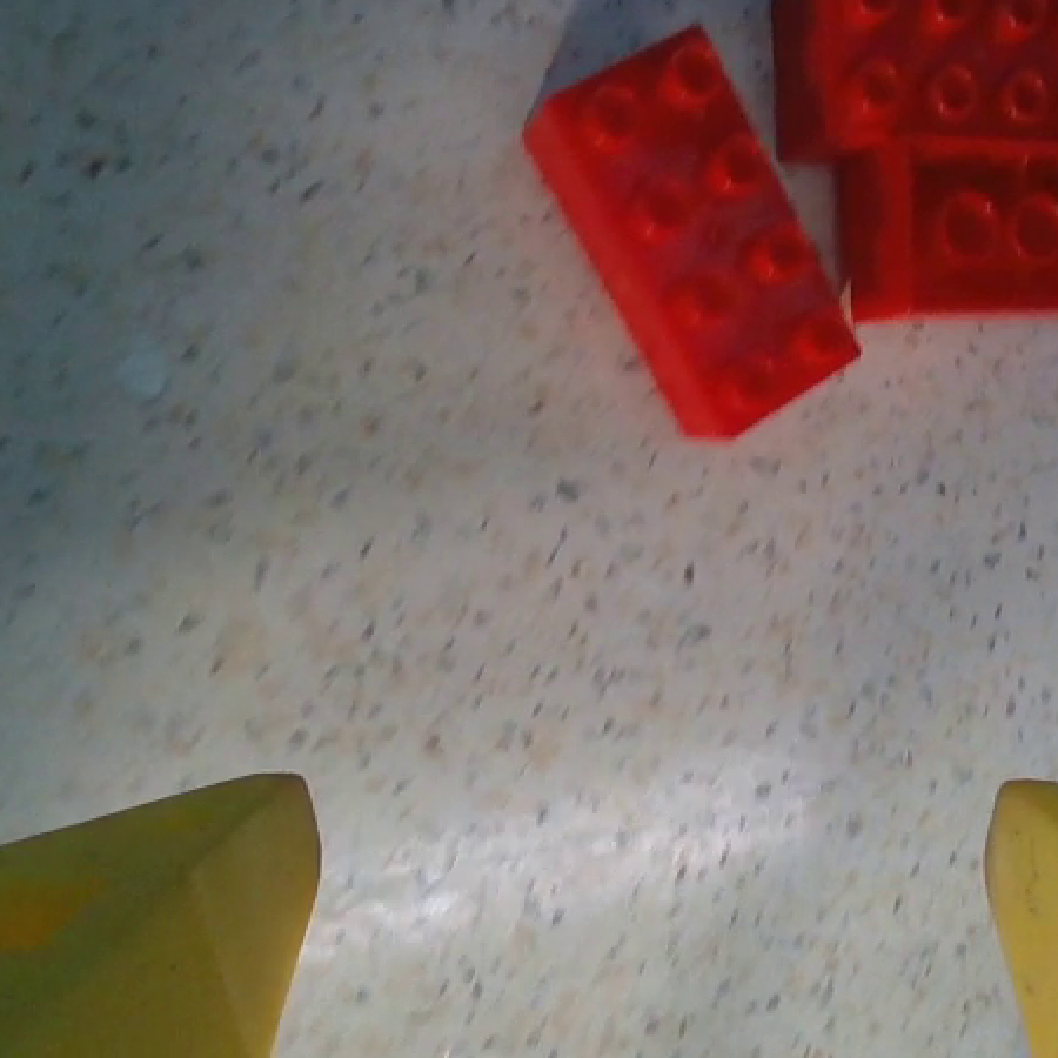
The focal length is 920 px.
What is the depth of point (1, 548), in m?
0.14
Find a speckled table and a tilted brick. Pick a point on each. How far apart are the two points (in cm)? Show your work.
Speckled table: pixel (356, 518), depth ≈ 15.7 cm
Tilted brick: pixel (694, 226), depth ≈ 15.1 cm
Difference in the image plane ≈ 7.5 cm
Depth difference = 15.7 − 15.1 = 0.6 cm
Straight-line distance = √(difference in the image plane² + depth difference²) = √(7.5² + 0.6²) = 7.5 cm
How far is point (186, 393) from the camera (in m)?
0.15
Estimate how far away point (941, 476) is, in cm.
19.5
